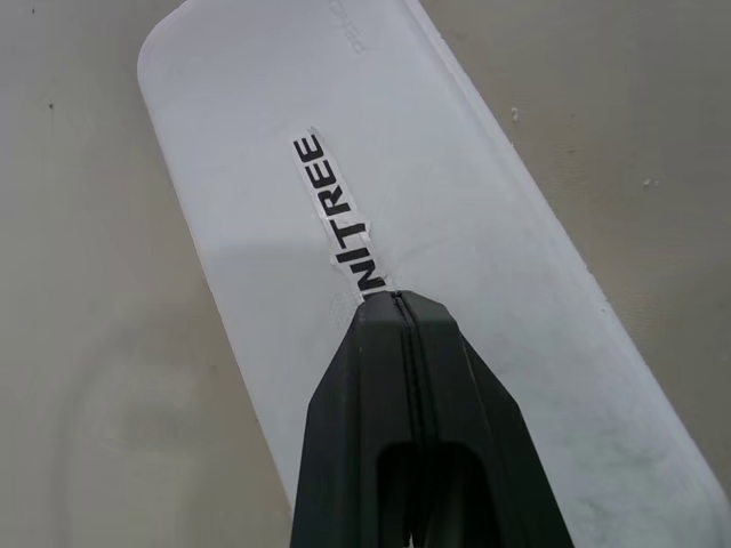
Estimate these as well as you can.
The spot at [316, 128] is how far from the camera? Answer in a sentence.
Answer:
That's 11.4 centimeters.
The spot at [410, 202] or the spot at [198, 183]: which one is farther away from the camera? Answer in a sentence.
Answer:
The spot at [198, 183] is the more distant one.
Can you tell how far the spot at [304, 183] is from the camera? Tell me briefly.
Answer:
11.3 centimeters, roughly.
